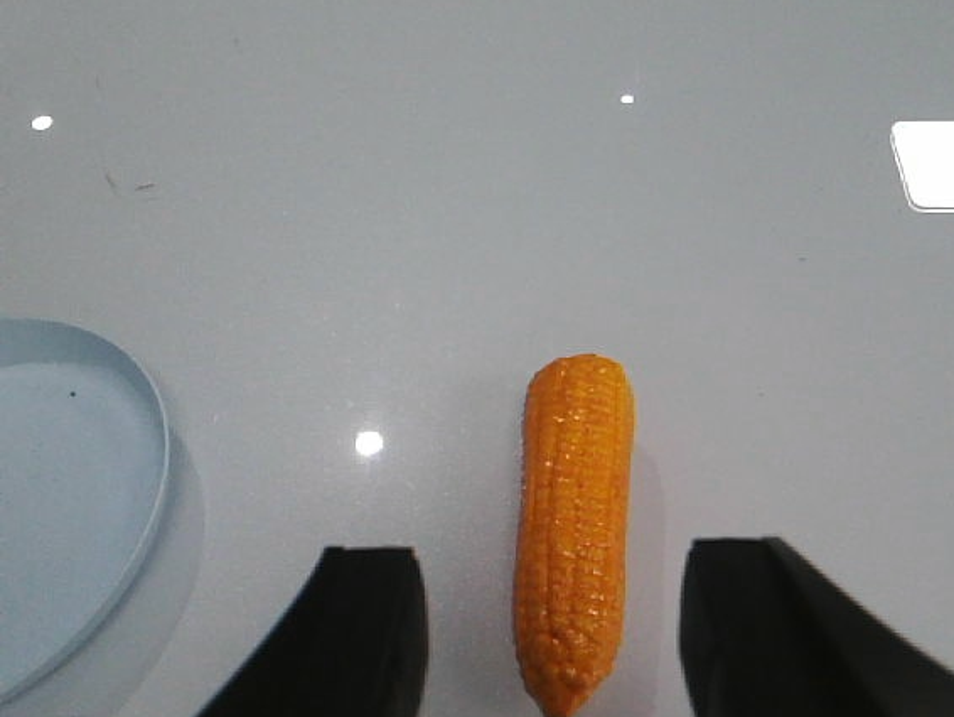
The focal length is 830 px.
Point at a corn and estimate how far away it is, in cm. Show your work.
Pixel: (578, 407)
Edge pixels: (518, 535), (624, 540)
Apparent size = sqrt((624 - 518)**2 + (540 - 535)**2) = 106 px
True size ~ 3.7 cm
Depth = focal length * true size / apparent size = 830 * 3.7 / 106 = 29.0 cm
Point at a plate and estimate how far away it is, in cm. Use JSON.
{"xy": [85, 427], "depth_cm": 36.9}
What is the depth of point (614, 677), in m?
0.30
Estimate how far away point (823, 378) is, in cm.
36.7
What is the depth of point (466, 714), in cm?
29.3
